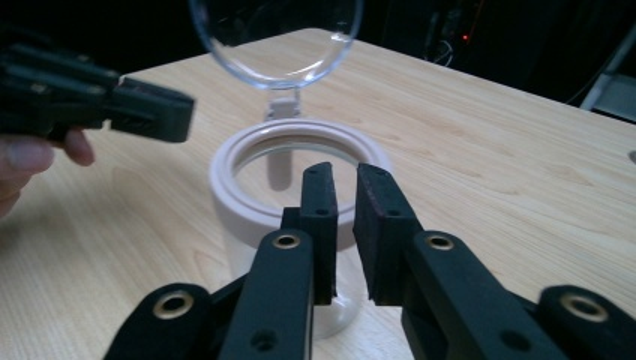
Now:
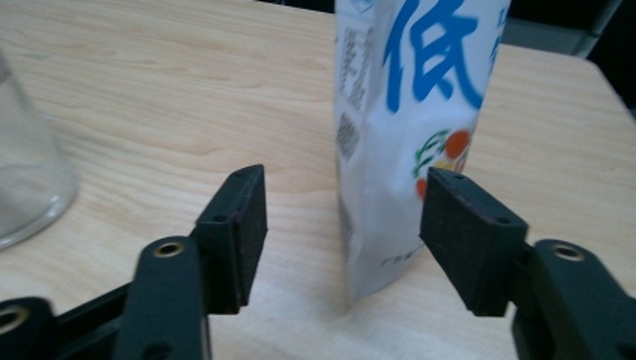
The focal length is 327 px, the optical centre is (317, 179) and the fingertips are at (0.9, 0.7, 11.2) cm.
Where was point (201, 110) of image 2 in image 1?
[460, 211]
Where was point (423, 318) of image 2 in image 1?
out of view
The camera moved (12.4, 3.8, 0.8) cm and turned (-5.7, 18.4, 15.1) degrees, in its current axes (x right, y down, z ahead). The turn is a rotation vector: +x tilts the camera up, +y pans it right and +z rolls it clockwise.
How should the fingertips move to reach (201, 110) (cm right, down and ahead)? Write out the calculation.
Same point in image 1: (460, 211)
Lens distortion: small
With the camera's turn undone = (460, 211) rotated by (5.7, -18.4, -15.1) degrees = (347, 155)
Shift in x = 347 − 201 = 146 px
Pixels from centre = 347 − 317 = 30 px
Depth = (focal length × move right − pixels from centre × move ahead) ÷ shift = (327 × 12.4 − 30 × 0.8) ÷ 146 = (4054.8 − 24) ÷ 146 = 4030.8 ÷ 146 = 27.6 cm
Right of the camera = (x − centre x) × depth ÷ focal length = (201 − 317) × 27.6 ÷ 327 = -9.8 cm
Down from the camera = (y − centre y) × depth ÷ focal length = (110 − 179) × 27.6 ÷ 327 = -5.8 cm
From the fingertips = (right, down, depth) − fingertips = (-9.8, -5.8, 27.6) − (0.9, 0.7, 11.2) = (-10.7, -6.5, 16.4) cm
Between the fingers? no
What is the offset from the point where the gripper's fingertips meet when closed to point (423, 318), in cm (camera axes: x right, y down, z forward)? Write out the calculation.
Same point in image 1: out of view, so can't triangulate
Depth by eye ≈ 15.8 cm
Right of the camera = (x − centre x) × depth ÷ focal length = (423 − 317) × 15.8 ÷ 327 = 5.1 cm
Down from the camera = (y − centre y) × depth ÷ focal length = (318 − 179) × 15.8 ÷ 327 = 6.7 cm
From the fingertips = (right, down, depth) − fingertips = (5.1, 6.7, 15.8) − (0.9, 0.7, 11.2) = (4.2, 6.0, 4.6) cm
Between the fingers? no
